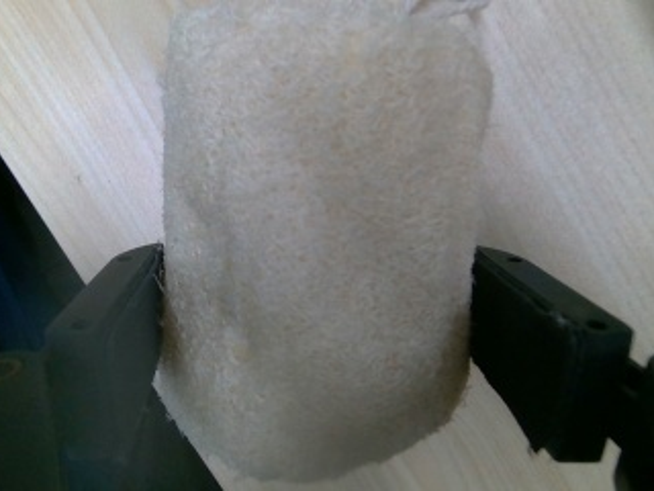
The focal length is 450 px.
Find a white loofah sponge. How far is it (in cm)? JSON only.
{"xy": [330, 91], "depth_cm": 6.2}
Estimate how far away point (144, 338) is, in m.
0.081
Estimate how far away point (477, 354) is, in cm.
9.1
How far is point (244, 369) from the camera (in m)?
0.075
